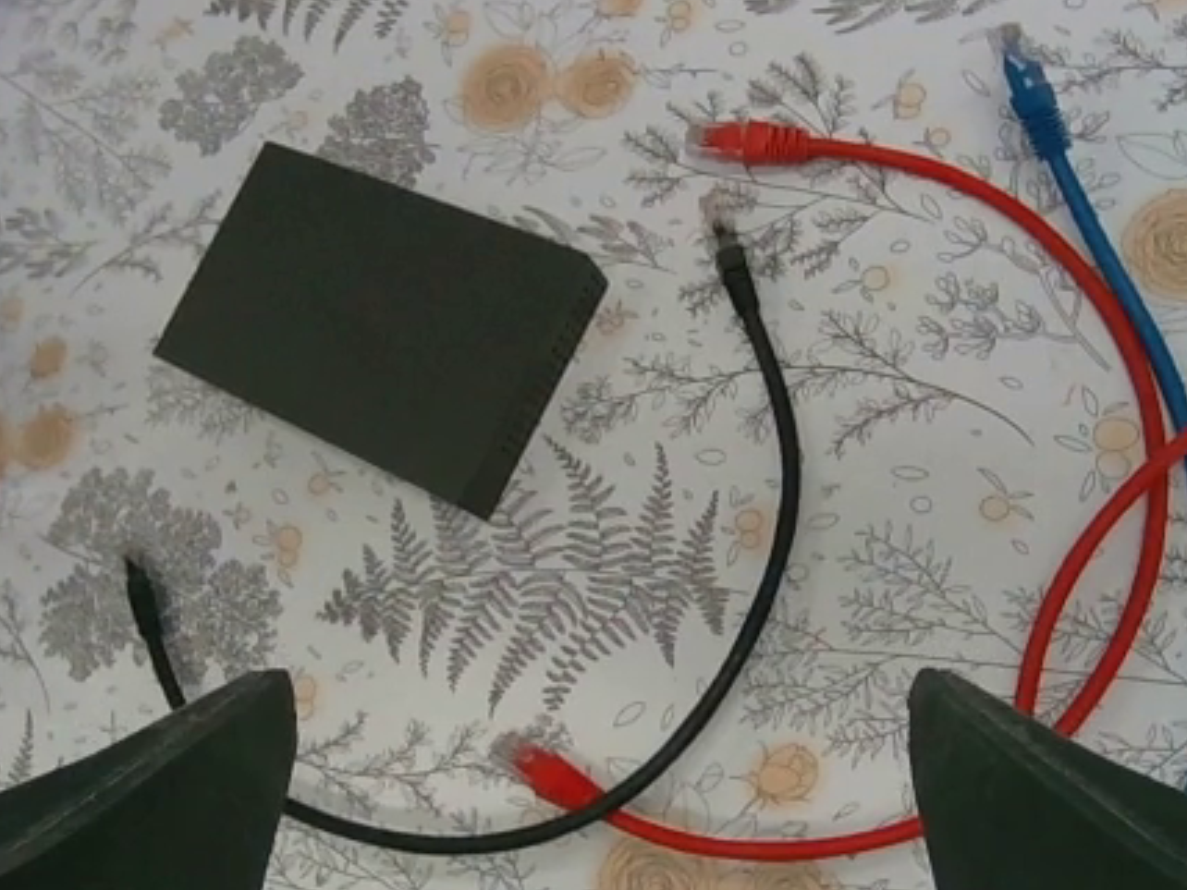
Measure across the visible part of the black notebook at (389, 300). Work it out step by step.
Real size ≈ 9.7 cm
Edge pixels: (322, 435), (438, 202)
Size in pixels = √((438 − 322)² + (435 − 202)²) = 260 px
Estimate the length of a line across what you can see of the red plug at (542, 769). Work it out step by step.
Real size ≈ 2.9 cm
Edge pixels: (520, 749), (584, 806)
Size in pixels = √((584 − 520)² + (806 − 749)²) = 86 px
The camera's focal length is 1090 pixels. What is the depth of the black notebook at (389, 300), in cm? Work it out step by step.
Distance = focal length × real size / size in pixels = 1090 × 9.7 / 260 = 40.7 cm
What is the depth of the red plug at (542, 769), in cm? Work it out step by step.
Distance = focal length × real size / size in pixels = 1090 × 2.9 / 86 = 36.8 cm
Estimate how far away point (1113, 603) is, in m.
0.325
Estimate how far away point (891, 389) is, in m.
0.360
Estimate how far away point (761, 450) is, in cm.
37.1
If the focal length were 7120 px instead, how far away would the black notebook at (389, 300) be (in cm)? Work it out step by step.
Distance = focal length × real size / size in pixels = 7120 × 9.7 / 260 = 265.6 cm
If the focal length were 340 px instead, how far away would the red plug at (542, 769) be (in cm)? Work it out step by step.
Distance = focal length × real size / size in pixels = 340 × 2.9 / 86 = 11.5 cm
